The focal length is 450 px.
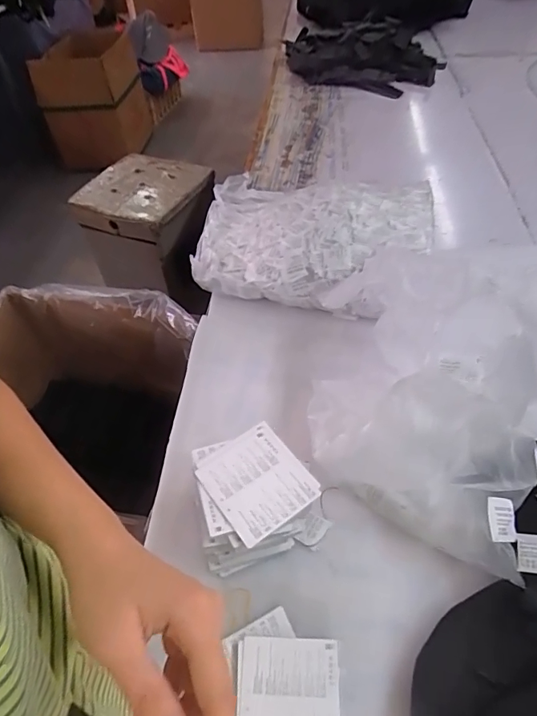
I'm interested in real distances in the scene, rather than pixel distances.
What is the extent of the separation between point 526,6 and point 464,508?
192.9cm

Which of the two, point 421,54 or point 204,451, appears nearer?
point 204,451

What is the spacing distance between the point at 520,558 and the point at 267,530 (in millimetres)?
249

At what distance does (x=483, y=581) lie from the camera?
45.7 cm

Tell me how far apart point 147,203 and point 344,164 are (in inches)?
32.24

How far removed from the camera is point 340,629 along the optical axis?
1.523ft

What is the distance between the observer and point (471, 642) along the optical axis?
0.420 metres

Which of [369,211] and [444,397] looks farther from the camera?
[369,211]

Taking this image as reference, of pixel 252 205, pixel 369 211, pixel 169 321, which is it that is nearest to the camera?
pixel 369 211

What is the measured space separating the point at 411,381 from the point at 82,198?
1.584 m

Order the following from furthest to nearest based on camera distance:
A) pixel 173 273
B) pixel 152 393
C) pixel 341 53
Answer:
pixel 173 273, pixel 341 53, pixel 152 393

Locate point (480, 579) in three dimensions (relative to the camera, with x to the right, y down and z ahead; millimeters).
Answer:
(214, 224, 460)

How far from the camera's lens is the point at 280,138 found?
127.0 centimetres

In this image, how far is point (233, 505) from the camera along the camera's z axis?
44.7 centimetres

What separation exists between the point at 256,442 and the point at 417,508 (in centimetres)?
19.0

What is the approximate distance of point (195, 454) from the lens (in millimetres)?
491

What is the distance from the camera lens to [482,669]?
403mm

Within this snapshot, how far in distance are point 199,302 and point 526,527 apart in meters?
1.435

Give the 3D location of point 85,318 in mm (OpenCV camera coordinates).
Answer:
(-447, -97, 1103)

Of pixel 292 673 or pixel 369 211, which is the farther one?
pixel 369 211

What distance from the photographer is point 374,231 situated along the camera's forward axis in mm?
745

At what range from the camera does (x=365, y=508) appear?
542mm

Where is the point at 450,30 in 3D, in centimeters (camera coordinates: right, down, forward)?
(64.4, -116.6, 162.8)
